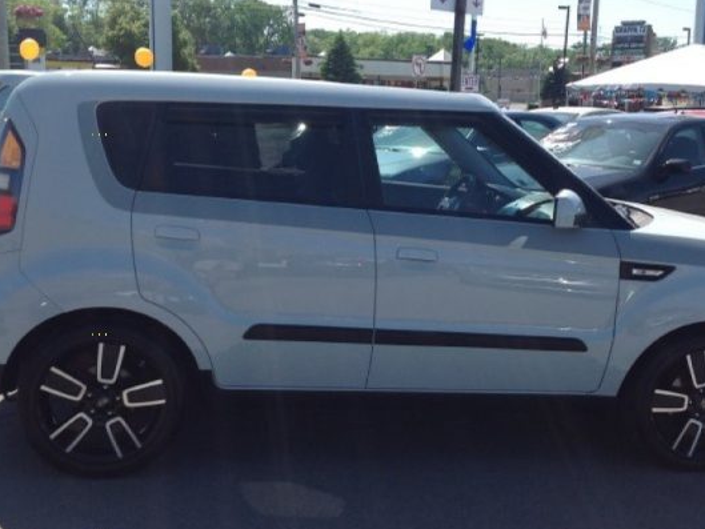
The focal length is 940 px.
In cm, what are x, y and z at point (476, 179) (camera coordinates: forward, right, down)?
(450, 59, -41)

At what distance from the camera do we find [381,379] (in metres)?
4.42

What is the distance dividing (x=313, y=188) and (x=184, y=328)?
867mm

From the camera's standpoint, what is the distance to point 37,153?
417cm

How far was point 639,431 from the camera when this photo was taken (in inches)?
181

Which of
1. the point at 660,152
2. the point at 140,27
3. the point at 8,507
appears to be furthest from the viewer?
the point at 140,27

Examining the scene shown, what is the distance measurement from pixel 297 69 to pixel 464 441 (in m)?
39.4

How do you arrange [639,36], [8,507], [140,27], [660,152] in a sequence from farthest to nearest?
1. [140,27]
2. [639,36]
3. [660,152]
4. [8,507]

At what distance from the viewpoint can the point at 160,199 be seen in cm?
421

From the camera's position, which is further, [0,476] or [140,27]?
[140,27]

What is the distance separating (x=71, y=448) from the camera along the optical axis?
429 centimetres

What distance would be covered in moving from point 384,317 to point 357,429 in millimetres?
1004

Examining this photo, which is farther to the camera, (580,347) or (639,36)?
(639,36)

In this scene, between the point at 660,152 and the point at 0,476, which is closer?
the point at 0,476

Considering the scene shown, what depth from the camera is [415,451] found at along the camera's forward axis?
4.83 meters

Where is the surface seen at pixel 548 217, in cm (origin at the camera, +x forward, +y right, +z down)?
(445, 93, -22)

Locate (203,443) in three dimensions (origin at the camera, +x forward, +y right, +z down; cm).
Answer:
(485, -77, 92)

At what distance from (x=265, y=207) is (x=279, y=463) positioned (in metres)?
1.28

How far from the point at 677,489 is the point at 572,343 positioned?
855 millimetres

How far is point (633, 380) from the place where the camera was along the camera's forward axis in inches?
181

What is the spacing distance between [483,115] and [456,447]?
172 cm

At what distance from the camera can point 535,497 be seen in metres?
4.33

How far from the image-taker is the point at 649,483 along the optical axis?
452cm
